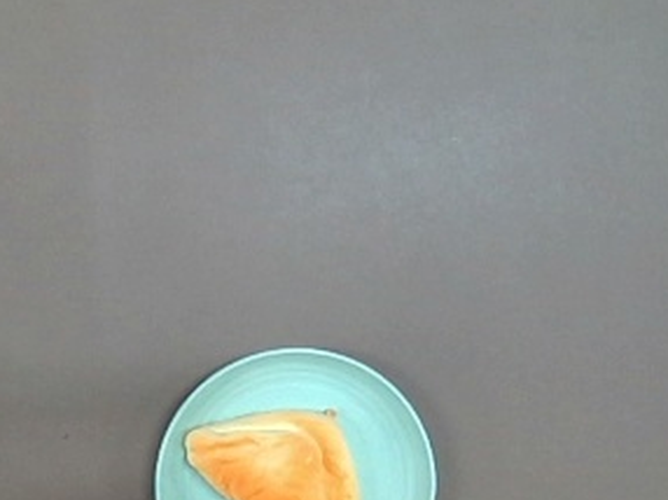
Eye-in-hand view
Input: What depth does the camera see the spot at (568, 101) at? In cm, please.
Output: 66.7
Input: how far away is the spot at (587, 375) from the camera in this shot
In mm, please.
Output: 666
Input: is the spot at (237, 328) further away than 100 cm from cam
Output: no
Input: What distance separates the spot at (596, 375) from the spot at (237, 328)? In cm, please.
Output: 26.5
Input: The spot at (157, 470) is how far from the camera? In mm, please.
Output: 618
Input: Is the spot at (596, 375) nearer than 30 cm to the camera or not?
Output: no
